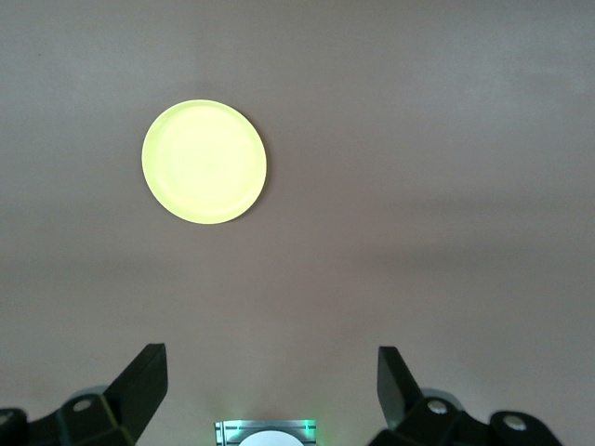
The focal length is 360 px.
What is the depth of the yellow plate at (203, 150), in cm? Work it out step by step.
True span: about 18.5 cm
Edge pixels: (142, 161), (266, 161)
Span in pixels = 266 - 142 = 124 px
Distance = focal length * true span / span in pixels = 360 * 18.5 / 124 = 53.7 cm
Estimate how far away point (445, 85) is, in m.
0.53
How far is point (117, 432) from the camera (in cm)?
9.0
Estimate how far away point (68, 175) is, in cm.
55.4
